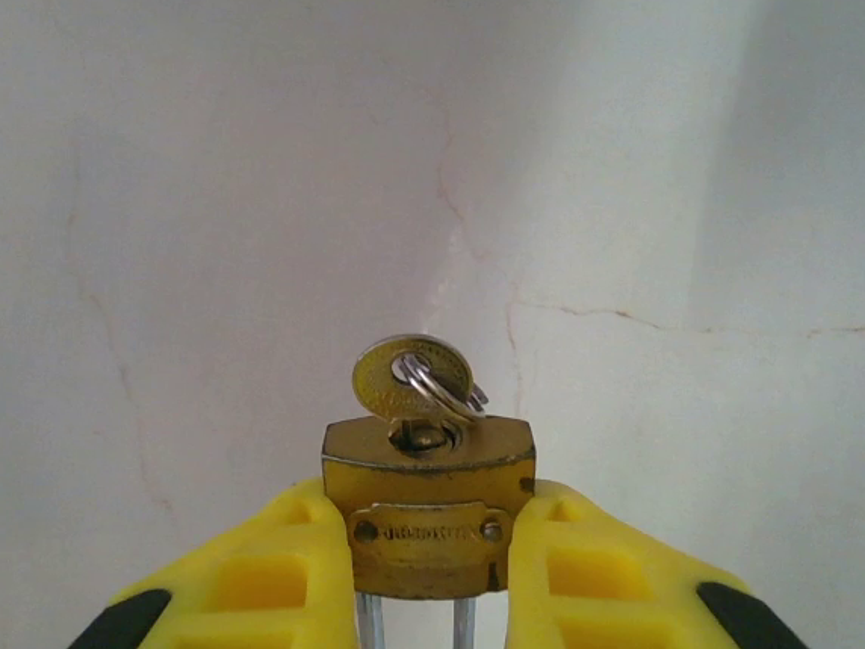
The brass padlock near (428,481) is approximately 1.2 inches in width.
The range from the camera to the brass padlock near (428,481) is 3.2 inches.
